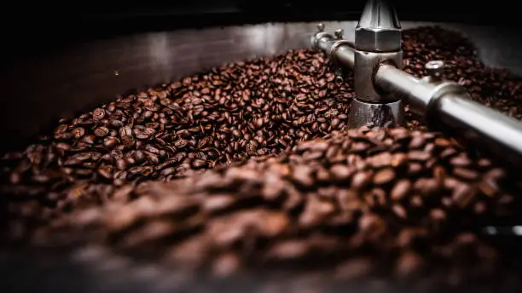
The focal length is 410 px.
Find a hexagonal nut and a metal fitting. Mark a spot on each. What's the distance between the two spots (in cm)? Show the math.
Hexagonal nut: at (378, 39), depth ≈ 37.4 cm
Metal fitting: at (368, 75), depth ≈ 38.6 cm
Difference in the image plane ≈ 3.1 cm
Depth difference = 38.6 - 37.4 = 1.2 cm
Straight-line distance = √(difference in the image plane² + depth difference²) = √(3.1² + 1.2²) = 3.3 cm
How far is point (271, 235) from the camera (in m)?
0.210
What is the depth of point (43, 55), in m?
0.398
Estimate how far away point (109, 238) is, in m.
0.213
